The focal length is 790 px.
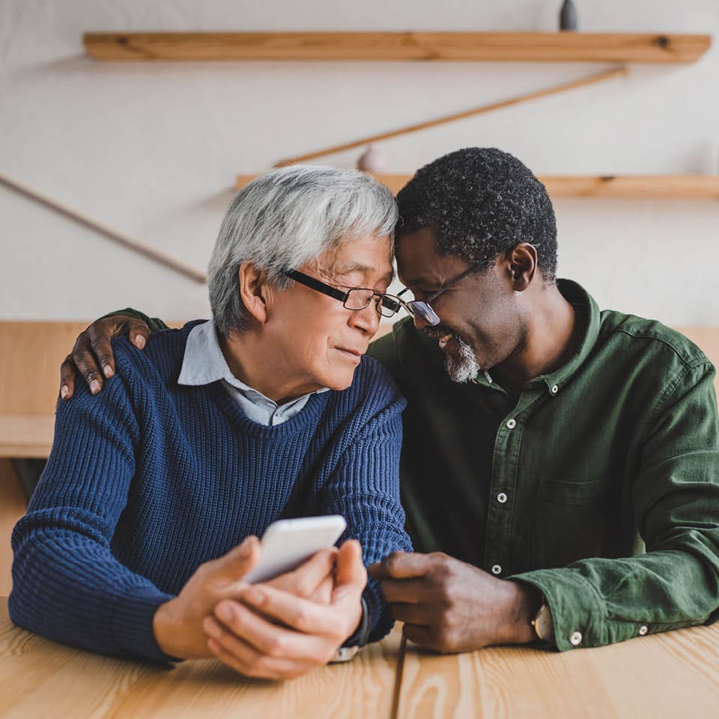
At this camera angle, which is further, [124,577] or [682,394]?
[682,394]

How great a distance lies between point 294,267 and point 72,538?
0.56 m

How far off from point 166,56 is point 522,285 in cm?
218

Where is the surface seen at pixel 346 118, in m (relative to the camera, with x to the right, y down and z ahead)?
(-0.05, -0.97, 3.19)

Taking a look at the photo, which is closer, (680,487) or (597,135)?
(680,487)

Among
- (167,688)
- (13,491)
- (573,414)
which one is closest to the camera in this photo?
(167,688)

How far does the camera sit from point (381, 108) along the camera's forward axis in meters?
3.17

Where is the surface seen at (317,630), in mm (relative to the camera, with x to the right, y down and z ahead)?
(-44, 285, 830)

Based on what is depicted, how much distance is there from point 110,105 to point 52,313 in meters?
0.89

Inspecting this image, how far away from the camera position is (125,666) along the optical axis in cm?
91

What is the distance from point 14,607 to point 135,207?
2461 millimetres

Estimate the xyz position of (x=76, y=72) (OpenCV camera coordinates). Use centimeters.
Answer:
(-116, -118, 324)

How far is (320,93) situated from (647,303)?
155cm

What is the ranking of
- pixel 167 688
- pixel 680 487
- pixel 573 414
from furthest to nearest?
pixel 573 414 > pixel 680 487 > pixel 167 688

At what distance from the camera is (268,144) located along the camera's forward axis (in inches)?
126

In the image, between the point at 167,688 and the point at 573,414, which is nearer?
the point at 167,688

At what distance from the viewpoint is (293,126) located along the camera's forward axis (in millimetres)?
3197

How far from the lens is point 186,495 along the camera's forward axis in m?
1.31

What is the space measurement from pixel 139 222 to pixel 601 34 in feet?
6.38

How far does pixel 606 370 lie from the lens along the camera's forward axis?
1.50 metres

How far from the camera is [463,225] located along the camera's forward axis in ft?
4.74

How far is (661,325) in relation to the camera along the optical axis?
1547mm

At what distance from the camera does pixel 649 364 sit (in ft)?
4.78
